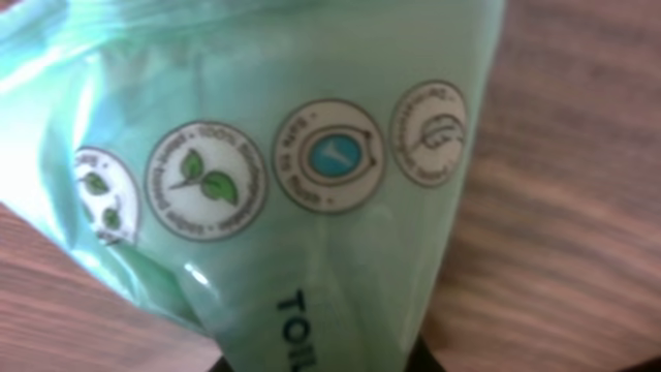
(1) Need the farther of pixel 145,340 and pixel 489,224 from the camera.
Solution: pixel 145,340
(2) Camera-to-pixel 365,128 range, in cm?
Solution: 6.5
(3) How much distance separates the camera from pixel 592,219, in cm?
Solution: 8.3
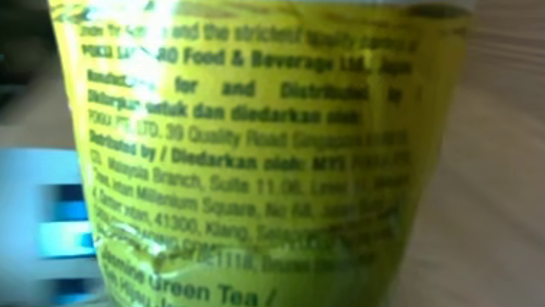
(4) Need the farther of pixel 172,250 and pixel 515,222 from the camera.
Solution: pixel 515,222
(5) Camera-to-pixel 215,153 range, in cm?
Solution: 6.3
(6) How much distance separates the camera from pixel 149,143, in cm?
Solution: 6.5
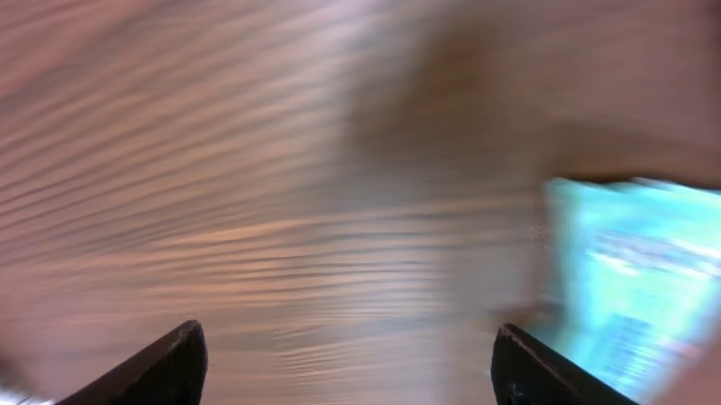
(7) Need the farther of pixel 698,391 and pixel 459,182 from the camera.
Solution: pixel 698,391
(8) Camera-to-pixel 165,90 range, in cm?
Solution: 18.9
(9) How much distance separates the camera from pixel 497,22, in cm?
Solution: 15.6
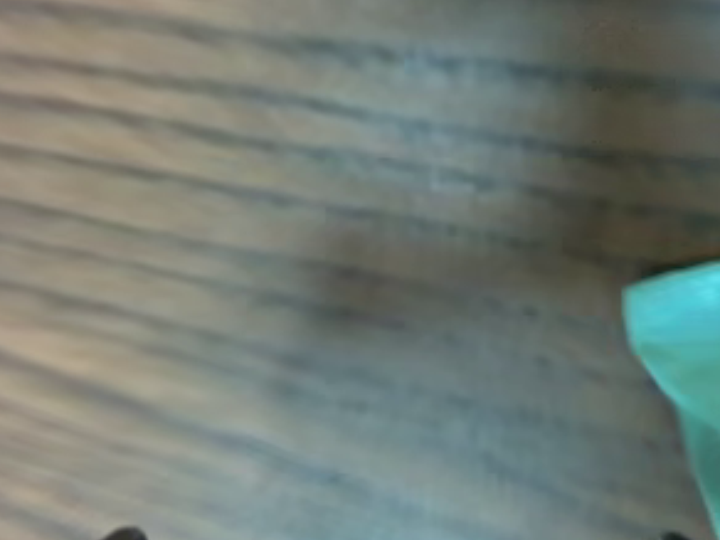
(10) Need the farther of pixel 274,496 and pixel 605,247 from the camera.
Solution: pixel 274,496
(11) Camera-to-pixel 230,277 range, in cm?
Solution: 12.2
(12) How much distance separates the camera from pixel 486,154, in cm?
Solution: 10.7
